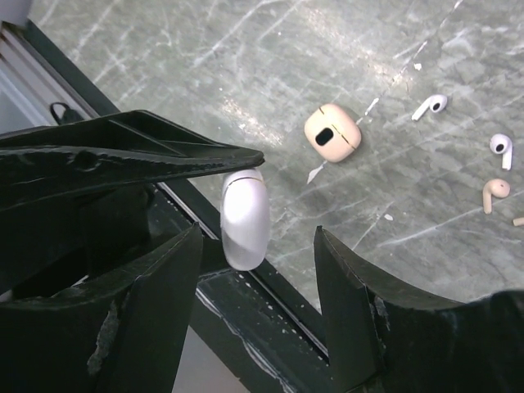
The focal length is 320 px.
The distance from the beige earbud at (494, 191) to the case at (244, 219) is 23.5 cm.
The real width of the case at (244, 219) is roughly 2.5 cm.
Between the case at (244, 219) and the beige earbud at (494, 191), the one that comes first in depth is the case.
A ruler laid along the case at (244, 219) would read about 5.4 cm.
